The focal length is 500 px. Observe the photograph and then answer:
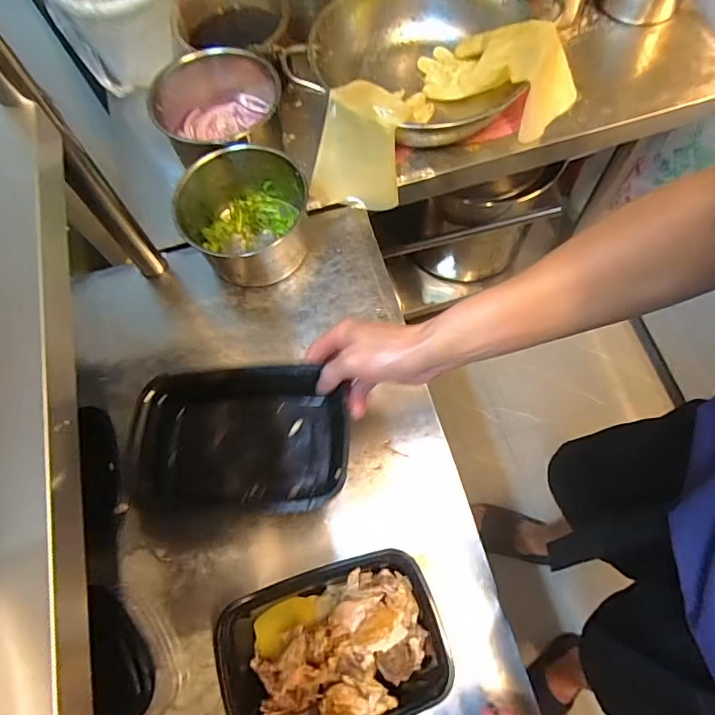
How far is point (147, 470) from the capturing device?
0.48 metres

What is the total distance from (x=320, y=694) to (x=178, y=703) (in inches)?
6.44

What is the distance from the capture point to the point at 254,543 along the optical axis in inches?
23.08

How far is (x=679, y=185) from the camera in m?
0.36

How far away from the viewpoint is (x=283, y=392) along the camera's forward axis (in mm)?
517

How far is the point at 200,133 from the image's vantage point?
2.506ft

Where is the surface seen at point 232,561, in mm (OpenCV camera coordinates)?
(-144, 235, 578)

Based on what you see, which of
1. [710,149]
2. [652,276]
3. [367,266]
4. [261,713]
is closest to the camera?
[652,276]

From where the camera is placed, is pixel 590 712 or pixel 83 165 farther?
pixel 590 712

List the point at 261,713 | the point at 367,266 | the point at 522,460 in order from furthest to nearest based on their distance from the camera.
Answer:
the point at 522,460 > the point at 367,266 > the point at 261,713

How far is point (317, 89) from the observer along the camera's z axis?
70.2 cm

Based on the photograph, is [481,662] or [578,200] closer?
[481,662]

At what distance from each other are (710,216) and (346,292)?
433 millimetres

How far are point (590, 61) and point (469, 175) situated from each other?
29.7 cm

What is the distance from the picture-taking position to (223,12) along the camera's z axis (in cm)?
78.8

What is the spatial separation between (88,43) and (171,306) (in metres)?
0.41

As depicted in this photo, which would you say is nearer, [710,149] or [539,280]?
[539,280]

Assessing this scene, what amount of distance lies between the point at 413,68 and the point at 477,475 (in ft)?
3.38

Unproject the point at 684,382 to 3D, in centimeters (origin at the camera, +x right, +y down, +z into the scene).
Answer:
(73.1, 5.7, 112.1)

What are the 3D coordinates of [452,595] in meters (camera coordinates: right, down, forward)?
(0.110, 0.277, 0.582)

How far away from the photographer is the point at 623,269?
0.38 m

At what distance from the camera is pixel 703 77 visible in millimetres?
794

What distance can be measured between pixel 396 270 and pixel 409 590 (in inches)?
38.53
